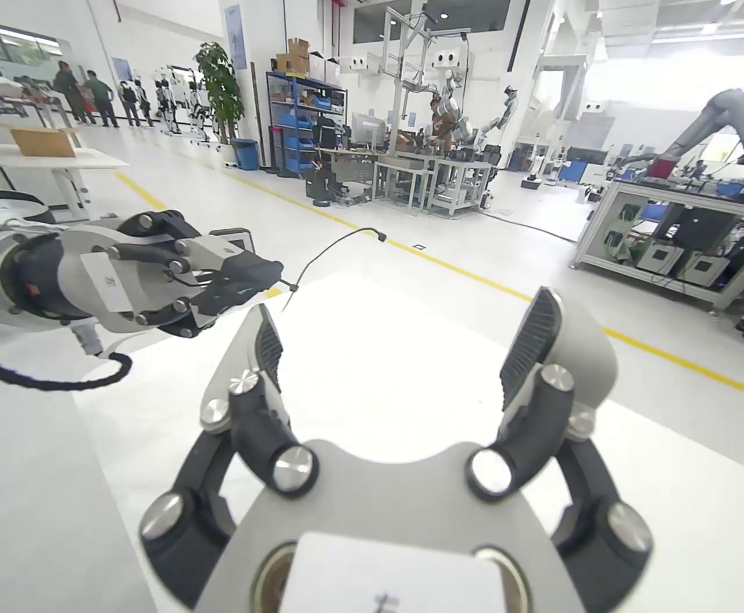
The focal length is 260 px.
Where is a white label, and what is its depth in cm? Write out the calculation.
Location: (334, 573)
Edge pixels: (290, 572), (500, 572)
Size in the image = 500 - 290 = 210 px
Actual size ≈ 3.5 cm
Depth = focal length × actual size / size in the image = 260 × 3.5 / 210 = 4.3 cm
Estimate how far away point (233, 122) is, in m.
4.913
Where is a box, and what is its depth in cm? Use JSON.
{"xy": [332, 64], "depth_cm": 474.1}
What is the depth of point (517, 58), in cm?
486.8
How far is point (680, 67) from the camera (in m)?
4.486
